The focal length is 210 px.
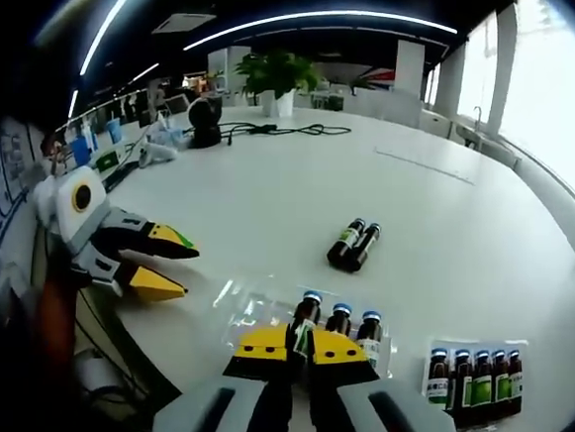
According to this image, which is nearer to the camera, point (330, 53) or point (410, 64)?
point (410, 64)

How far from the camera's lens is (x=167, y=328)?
0.144m

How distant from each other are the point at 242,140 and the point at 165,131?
28.4 cm

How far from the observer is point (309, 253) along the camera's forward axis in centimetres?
21.6

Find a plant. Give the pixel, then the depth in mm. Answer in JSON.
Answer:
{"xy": [276, 81], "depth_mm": 711}

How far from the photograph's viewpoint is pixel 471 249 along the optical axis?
7.93 inches

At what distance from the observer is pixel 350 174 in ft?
1.209

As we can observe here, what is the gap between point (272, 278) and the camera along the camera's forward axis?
191mm

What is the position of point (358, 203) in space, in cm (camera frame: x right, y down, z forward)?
(10.3, -1.9, 29.0)

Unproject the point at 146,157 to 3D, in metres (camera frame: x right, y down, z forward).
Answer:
(-0.379, -0.160, 0.452)

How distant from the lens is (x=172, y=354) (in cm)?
12.5

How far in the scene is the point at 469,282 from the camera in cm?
16.1

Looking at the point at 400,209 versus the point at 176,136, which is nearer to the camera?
the point at 400,209

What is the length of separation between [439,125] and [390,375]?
3.054 m

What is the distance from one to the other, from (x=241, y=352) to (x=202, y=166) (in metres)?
0.412

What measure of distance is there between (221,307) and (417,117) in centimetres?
153.3

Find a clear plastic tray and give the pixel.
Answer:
[243, 301]

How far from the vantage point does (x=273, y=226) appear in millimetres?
253

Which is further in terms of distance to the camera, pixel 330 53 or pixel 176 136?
pixel 330 53
